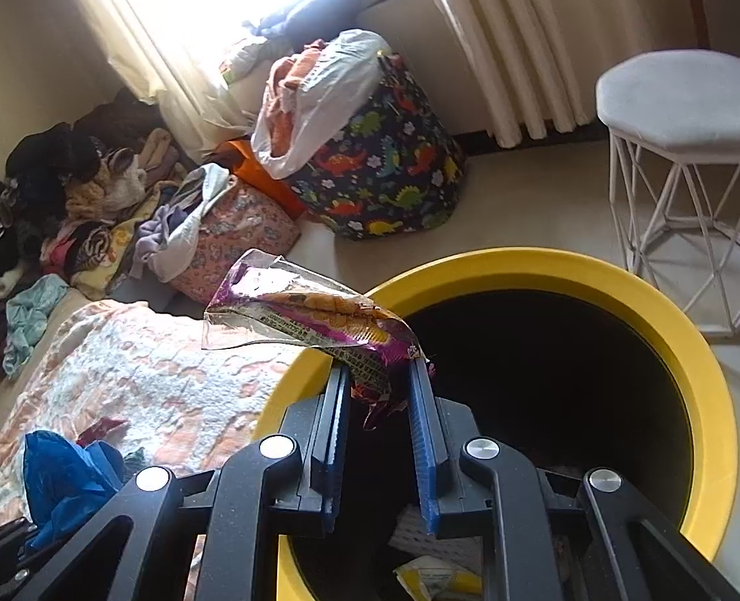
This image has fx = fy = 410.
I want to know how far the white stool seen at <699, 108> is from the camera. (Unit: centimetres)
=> Depth: 35.5 cm.
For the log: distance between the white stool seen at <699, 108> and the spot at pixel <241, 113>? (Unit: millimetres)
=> ~1703 mm
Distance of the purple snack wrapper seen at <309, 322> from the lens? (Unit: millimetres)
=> That's 123 mm.
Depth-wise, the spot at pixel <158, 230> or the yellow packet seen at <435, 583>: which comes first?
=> Should be the yellow packet seen at <435, 583>.
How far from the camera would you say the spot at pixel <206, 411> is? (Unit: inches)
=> It's roughly 13.4 in from the lens.
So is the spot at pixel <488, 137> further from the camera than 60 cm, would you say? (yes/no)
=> Yes.
